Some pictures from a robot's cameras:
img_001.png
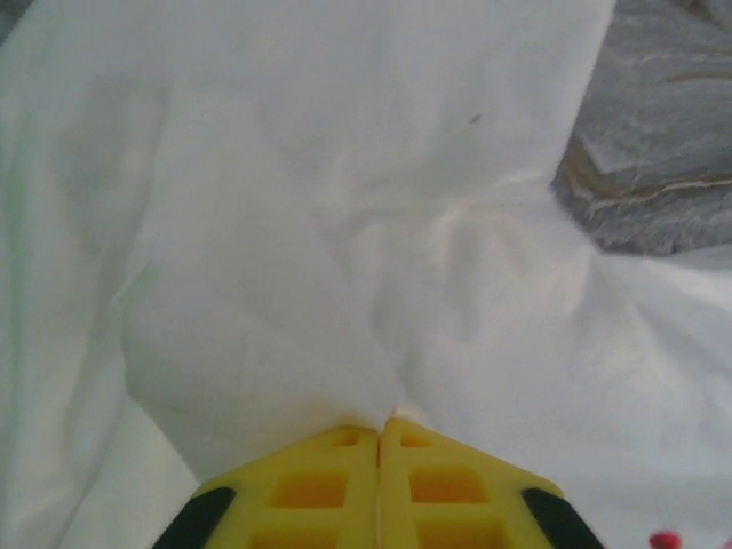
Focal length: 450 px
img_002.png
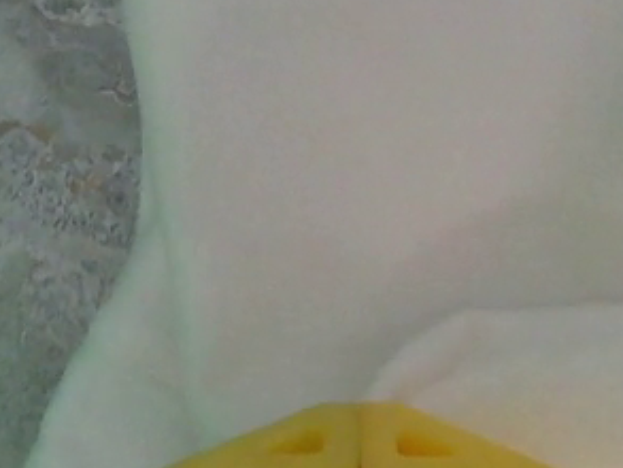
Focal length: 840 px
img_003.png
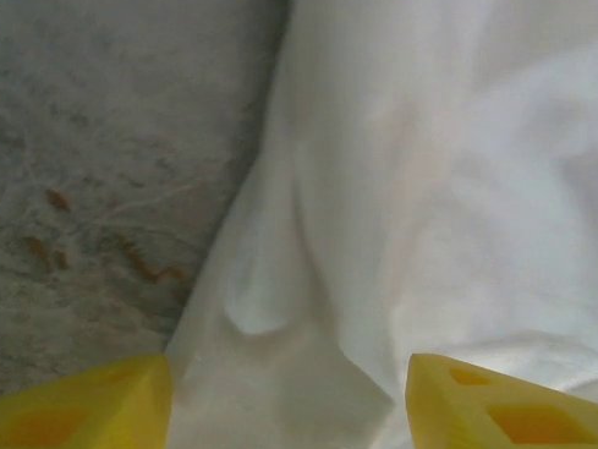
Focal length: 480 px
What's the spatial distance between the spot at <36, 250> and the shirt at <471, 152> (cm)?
~10 centimetres
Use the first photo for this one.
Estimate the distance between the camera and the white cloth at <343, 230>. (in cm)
~15 centimetres
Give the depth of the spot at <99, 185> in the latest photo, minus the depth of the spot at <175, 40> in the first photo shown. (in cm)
-6 centimetres
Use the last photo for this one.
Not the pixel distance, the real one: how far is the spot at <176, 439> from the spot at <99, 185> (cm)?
~6 centimetres
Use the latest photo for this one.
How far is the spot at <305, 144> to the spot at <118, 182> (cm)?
~4 centimetres
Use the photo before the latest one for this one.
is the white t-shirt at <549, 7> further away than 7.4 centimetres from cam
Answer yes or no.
yes
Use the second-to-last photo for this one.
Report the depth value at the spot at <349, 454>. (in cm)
~8 centimetres
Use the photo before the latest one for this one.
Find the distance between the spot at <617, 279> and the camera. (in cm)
~10 centimetres
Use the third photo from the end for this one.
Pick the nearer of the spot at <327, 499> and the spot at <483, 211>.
the spot at <327, 499>
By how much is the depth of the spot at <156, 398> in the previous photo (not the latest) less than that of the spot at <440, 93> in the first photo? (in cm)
4 centimetres
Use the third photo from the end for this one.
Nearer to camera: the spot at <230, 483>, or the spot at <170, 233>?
the spot at <230, 483>
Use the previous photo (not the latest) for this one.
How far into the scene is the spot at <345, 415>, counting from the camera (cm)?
~9 centimetres
